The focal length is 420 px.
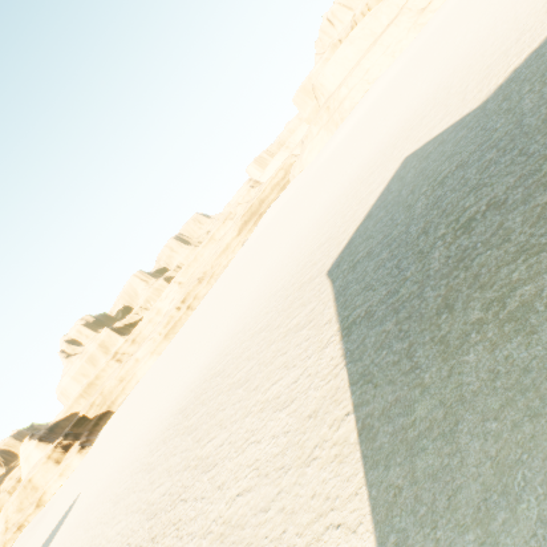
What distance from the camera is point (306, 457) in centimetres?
862

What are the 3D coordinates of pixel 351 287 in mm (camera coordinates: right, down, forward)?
(2327, 365, 13171)

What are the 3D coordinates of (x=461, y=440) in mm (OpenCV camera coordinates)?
(2320, 2045, 5621)

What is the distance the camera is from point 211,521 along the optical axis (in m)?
10.4

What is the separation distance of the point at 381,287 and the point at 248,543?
6345 mm

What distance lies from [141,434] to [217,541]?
23409 millimetres

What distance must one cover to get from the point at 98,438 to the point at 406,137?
6778cm

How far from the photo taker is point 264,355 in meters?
16.5

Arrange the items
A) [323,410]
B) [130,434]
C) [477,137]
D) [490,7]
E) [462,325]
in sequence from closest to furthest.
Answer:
1. [462,325]
2. [323,410]
3. [477,137]
4. [490,7]
5. [130,434]

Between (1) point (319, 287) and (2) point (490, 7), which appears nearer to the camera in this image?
(1) point (319, 287)

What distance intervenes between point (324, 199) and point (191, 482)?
76.1 feet

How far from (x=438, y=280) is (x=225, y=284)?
2200 inches

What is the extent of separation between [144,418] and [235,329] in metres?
15.2

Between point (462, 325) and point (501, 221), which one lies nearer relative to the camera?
point (462, 325)

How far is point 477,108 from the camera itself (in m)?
14.5

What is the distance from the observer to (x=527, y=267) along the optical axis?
6.74 metres

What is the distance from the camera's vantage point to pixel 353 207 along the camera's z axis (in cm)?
2092

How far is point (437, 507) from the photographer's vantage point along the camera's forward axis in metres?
5.26

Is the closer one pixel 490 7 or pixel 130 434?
pixel 490 7

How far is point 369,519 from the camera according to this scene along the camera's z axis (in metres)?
6.06

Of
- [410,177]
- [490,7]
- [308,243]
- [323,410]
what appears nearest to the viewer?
[323,410]

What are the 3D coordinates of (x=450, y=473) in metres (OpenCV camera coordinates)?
(2.10, 2.36, 5.42)

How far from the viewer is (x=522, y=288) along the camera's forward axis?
21.4 ft
